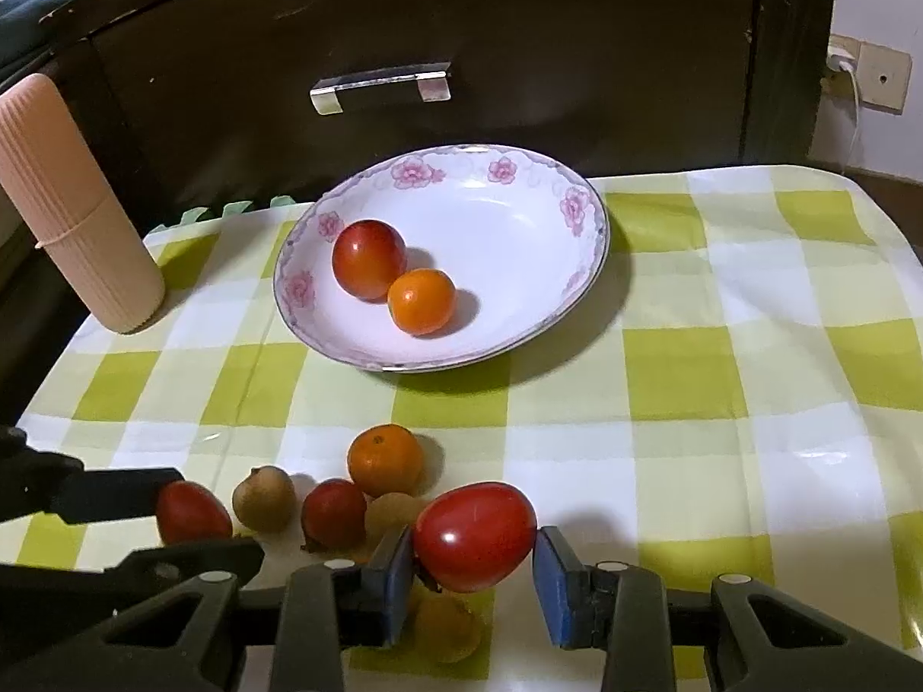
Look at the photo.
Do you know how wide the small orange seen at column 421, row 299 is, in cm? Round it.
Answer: 3cm.
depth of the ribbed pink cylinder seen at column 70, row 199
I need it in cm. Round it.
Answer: 26cm.
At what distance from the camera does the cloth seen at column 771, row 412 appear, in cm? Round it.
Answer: 24cm.
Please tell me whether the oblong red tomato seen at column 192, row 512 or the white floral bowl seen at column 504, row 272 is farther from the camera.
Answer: The white floral bowl.
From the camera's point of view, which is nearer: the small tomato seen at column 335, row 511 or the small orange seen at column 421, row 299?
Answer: The small tomato.
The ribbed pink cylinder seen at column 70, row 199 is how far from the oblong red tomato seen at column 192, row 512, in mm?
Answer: 231mm.
